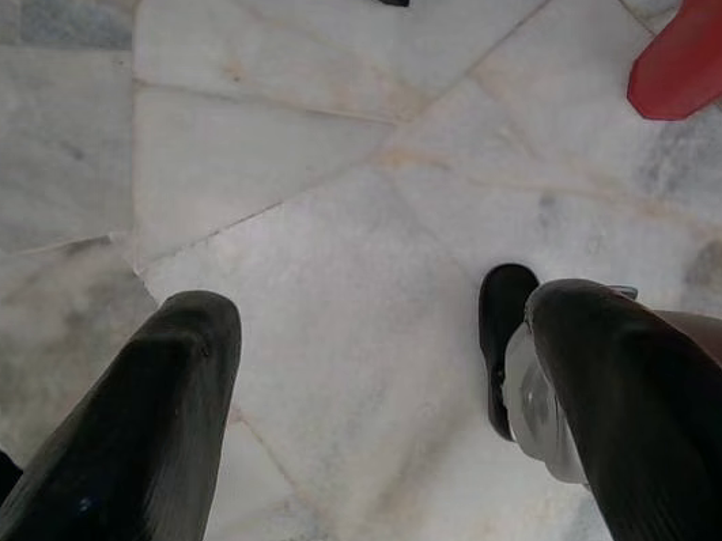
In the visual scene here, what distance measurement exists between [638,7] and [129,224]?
0.652 metres

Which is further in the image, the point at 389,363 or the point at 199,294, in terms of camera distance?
the point at 389,363

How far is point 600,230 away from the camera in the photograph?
620mm

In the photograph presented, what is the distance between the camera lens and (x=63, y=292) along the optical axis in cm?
71.6

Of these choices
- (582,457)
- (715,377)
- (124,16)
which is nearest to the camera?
(715,377)

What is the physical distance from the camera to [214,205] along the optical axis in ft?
2.229

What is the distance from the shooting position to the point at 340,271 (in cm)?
65.7

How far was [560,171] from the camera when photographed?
625 mm

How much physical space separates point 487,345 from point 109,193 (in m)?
0.506

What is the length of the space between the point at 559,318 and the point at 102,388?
71mm

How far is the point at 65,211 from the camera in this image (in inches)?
28.13

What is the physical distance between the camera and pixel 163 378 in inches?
2.65

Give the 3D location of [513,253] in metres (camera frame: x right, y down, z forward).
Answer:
(0.174, -0.019, 0.631)

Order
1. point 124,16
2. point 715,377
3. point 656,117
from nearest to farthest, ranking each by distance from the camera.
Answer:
point 715,377
point 656,117
point 124,16

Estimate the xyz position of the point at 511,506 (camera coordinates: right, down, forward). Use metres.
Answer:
(0.173, 0.271, 0.628)

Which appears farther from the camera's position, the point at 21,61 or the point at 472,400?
the point at 21,61

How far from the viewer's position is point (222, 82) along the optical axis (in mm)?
677

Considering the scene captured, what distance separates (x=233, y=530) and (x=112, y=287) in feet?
1.130

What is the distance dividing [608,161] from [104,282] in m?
0.631

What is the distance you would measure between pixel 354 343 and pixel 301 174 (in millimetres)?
212

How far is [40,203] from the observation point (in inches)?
28.43

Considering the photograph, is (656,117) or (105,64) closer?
(656,117)

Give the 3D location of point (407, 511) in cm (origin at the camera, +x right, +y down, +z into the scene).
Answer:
(5.4, 28.5, 64.4)
